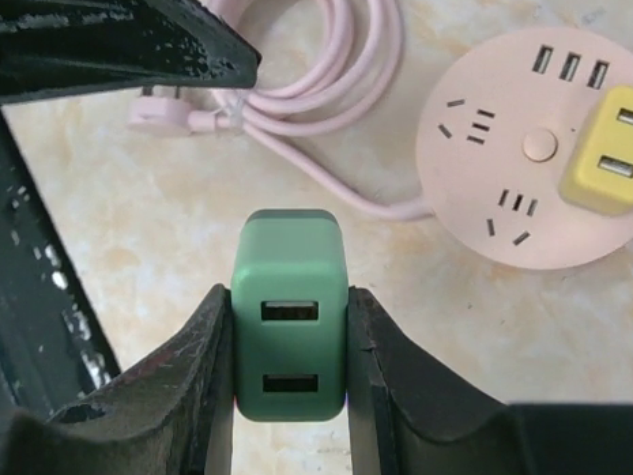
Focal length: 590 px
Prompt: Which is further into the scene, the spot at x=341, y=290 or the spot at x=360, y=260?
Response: spot at x=360, y=260

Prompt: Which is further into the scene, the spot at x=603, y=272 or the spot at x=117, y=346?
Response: spot at x=117, y=346

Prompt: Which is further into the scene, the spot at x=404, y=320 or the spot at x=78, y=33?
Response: spot at x=404, y=320

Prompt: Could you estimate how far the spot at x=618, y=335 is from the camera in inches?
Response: 10.5

